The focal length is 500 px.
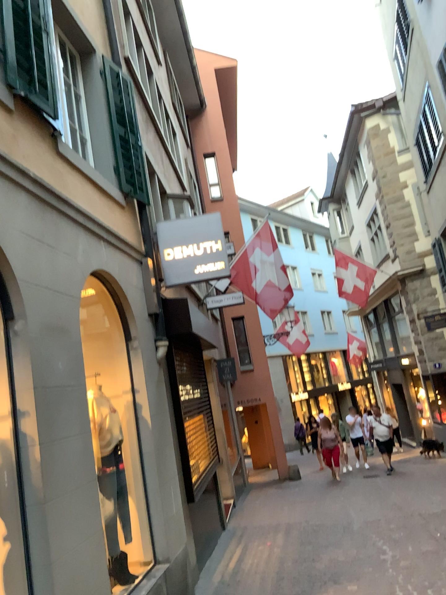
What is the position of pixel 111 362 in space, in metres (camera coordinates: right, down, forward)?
(-1.05, 0.68, 4.75)

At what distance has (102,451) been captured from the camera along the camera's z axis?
14.1ft

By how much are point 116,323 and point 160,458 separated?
1367mm

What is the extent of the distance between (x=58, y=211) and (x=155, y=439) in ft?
7.93

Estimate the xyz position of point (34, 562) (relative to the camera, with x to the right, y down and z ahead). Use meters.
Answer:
(-1.02, 1.48, 2.72)

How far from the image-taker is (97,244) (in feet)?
14.2

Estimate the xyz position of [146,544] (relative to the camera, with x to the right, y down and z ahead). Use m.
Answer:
(-0.66, 2.21, 4.36)

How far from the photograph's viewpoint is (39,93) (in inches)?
141

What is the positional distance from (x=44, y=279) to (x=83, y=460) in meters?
1.22

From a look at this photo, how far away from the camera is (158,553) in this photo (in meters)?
4.45

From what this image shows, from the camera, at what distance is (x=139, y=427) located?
4734 millimetres

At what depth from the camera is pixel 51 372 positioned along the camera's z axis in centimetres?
309

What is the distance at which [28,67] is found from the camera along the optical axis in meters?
3.55

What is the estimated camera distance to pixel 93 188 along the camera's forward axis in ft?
14.7

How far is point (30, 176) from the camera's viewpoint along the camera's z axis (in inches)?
128
